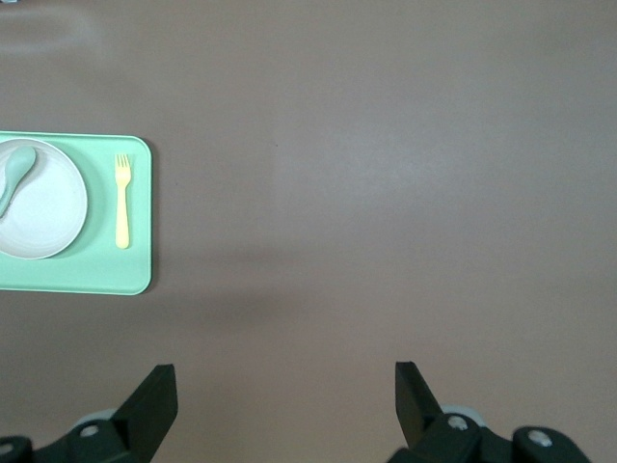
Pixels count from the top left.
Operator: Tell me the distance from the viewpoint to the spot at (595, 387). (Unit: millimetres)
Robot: 640 millimetres
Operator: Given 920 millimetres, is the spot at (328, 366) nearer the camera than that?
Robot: yes
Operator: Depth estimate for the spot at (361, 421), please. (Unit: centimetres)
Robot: 65.2 centimetres
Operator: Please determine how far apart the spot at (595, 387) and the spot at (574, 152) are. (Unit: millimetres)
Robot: 405 millimetres
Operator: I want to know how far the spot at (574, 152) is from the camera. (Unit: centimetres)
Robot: 60.8 centimetres
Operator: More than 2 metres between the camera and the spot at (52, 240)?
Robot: no
